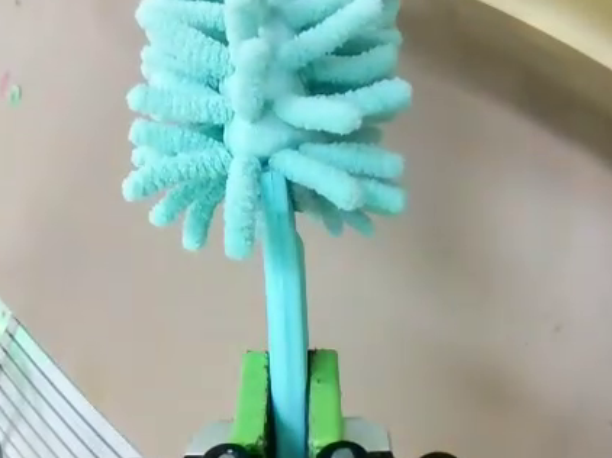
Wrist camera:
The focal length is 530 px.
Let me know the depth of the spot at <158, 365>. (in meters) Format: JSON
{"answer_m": 0.432}

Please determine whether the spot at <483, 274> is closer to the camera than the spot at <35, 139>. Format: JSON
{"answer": true}

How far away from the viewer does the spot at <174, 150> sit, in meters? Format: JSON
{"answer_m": 0.123}

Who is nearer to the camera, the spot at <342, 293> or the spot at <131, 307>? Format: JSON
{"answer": "spot at <342, 293>"}

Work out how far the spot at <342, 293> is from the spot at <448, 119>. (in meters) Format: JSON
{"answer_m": 0.150}

